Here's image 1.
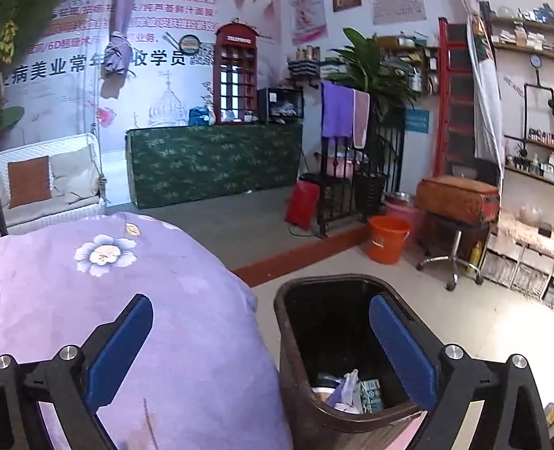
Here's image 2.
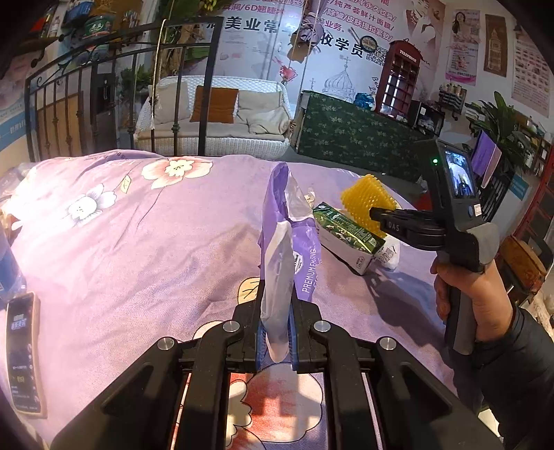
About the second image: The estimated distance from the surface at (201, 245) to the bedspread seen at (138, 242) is 0.1 metres.
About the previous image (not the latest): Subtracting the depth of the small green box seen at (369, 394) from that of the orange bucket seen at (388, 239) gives 1.3 metres.
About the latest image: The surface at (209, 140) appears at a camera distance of 1.2 metres.
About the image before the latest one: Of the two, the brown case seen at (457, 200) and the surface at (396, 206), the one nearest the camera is the brown case seen at (457, 200).
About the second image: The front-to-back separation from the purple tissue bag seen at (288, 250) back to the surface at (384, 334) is 0.1 metres.
